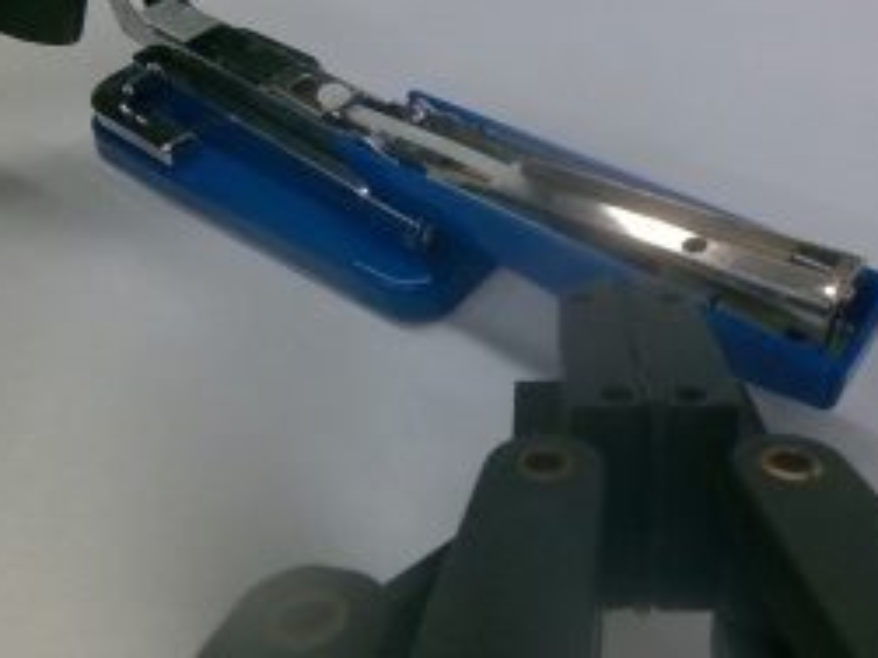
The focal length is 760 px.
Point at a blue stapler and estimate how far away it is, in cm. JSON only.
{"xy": [400, 197], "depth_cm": 16.4}
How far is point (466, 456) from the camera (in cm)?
14.5
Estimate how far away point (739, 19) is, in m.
0.255
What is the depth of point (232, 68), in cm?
19.2
